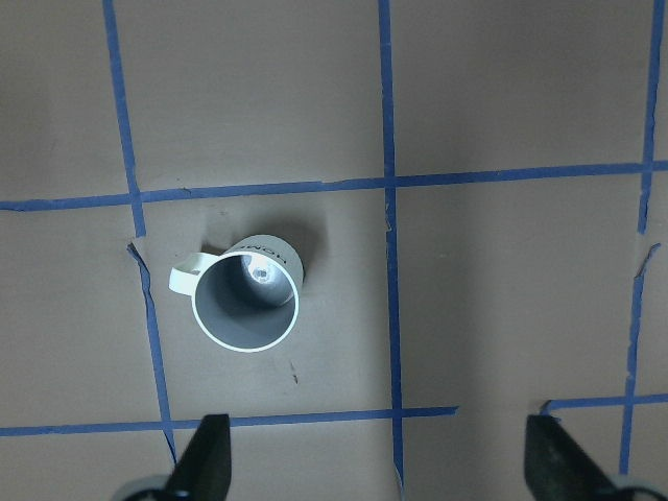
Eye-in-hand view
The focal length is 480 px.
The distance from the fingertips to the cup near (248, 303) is 12.8 inches.
